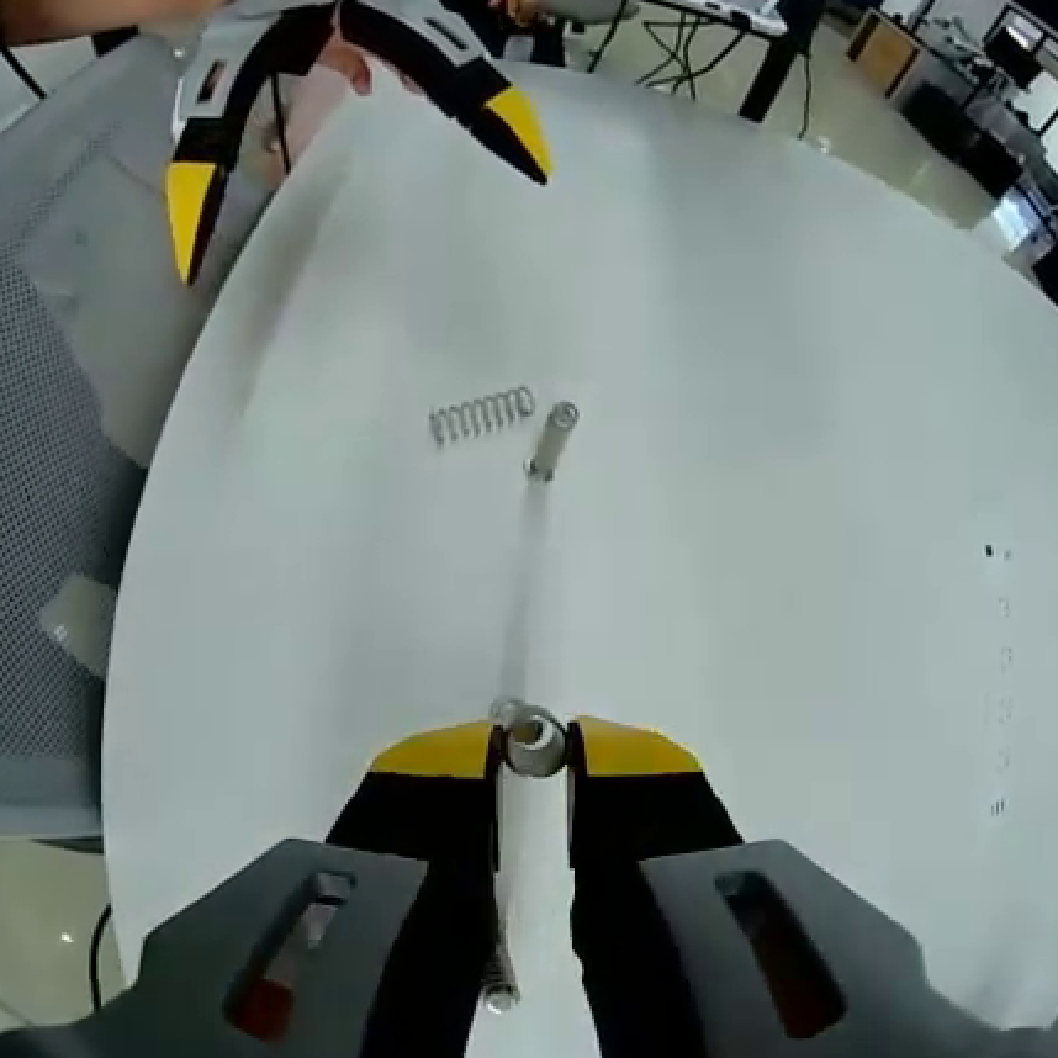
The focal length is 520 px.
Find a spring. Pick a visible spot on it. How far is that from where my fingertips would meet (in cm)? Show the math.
Where the fingertips would meet: pixel (532, 736), depth ≈ 12.5 cm
Spring: pixel (492, 413), depth ≈ 26.5 cm
Ahead = object depth - fingertip depth = 26.5 - 12.5 = 14.0 cm
Right of the fingertips ≈ -1.7 cm
Down from the fingertips ≈ -10.5 cm
Distance = sqrt(ahead^2 + right^2 + down^2) = sqrt(14.0^2 + (-1.7)^2 + (-10.5)^2) = 17.6 cm
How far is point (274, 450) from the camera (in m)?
0.24
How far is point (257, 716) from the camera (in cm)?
20.1
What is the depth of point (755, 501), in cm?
26.9
